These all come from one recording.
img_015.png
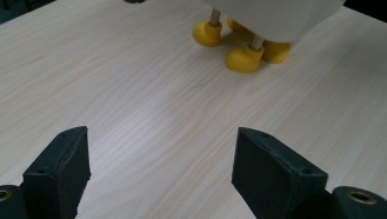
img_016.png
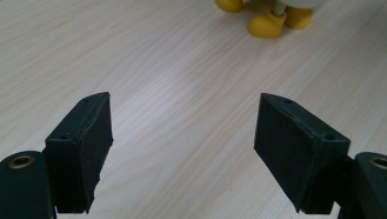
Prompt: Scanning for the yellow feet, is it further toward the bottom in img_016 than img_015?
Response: no

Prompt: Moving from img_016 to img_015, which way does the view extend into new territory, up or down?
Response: up

